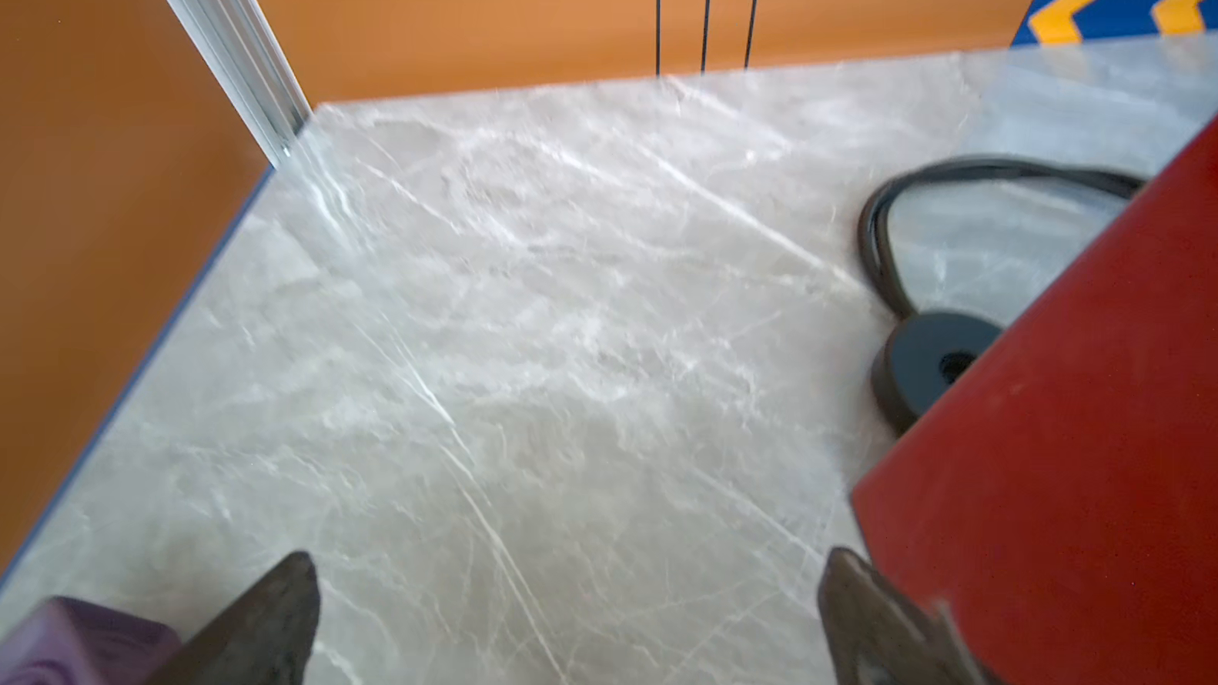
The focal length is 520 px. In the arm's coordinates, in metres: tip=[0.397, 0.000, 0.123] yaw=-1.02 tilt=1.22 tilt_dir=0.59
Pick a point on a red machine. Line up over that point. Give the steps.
Red machine: pixel (1099, 499)
Where the gripper would land: (606, 679)
Gap right in the image ~ 0.107 m
Gap up in the image ~ 0.014 m
Image right, in the arm's axes = (cos(yaw), sin(yaw)) = (cos(-1.02), sin(-1.02)) = (0.523, -0.852)
Image up, in the arm's axes = (-sin(yaw), cos(yaw)) = (0.852, 0.523)
Move = gap right * image right + gap up * image up = 0.107 * (0.523, -0.852) + 0.014 * (0.852, 0.523) = (0.068, -0.084) m
Target = tip + move = (0.397, 0.000) + (0.068, -0.084) = (0.465, -0.084) m
Length of the move = sqrt(0.068**2 + (-0.084)**2) = 0.108 m
Lined up already (within 0.02 m)? 0.108 >= 0.02, so no
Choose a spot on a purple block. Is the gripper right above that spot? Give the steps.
Purple block: pixel (77, 656)
Where the gripper would land: (606, 679)
Gap right in the image ~ -0.156 m
Gap up in the image ~ 0.001 m
Image right, in the arm's axes = (cos(yaw), sin(yaw)) = (cos(-1.02), sin(-1.02)) = (0.523, -0.852)
Image up, in the arm's axes = (-sin(yaw), cos(yaw)) = (0.852, 0.523)
Move = gap right * image right + gap up * image up = -0.156 * (0.523, -0.852) + 0.001 * (0.852, 0.523) = (-0.081, 0.133) m
Target = tip + move = (0.397, 0.000) + (-0.081, 0.133) = (0.316, 0.133) m
Length of the move = sqrt((-0.081)**2 + 0.133**2) = 0.156 m
Lined up (within 0.02 m)? 0.156 >= 0.02, so no
